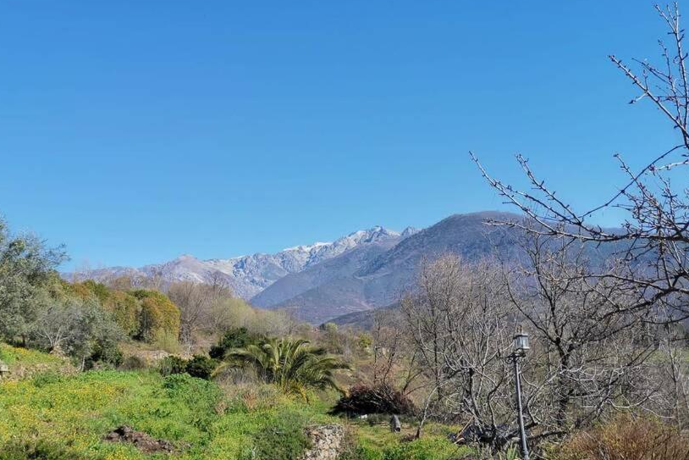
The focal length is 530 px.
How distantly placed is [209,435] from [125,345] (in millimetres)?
24894

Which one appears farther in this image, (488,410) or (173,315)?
(173,315)

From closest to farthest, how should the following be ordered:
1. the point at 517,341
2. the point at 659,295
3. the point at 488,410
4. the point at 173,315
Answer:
the point at 659,295 → the point at 517,341 → the point at 488,410 → the point at 173,315

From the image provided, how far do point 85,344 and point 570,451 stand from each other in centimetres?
2364

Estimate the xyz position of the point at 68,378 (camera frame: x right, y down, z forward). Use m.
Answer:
(-8.71, 4.70, 16.60)

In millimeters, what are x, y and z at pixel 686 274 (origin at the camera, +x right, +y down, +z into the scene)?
(1885, 246, 2908)

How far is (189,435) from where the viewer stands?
38.6ft

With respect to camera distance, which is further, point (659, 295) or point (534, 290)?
point (534, 290)

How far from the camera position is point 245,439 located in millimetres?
11937

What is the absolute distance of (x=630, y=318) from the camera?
41.2ft

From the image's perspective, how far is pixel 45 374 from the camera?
16823mm

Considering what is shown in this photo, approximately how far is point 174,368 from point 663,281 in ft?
78.5

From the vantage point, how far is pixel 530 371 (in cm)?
1326

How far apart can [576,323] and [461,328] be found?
6.01 metres

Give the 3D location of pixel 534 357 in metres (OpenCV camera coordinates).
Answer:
(4.45, 3.01, 12.29)

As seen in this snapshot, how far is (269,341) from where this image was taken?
25683mm

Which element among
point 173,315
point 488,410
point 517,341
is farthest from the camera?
point 173,315

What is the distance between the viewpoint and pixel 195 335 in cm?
4660

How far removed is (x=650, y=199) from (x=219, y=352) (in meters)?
29.5

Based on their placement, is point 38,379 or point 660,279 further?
point 38,379

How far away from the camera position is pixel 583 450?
5.86 metres

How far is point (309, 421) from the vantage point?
13660 mm

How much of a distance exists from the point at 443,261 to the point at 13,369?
17.2 metres
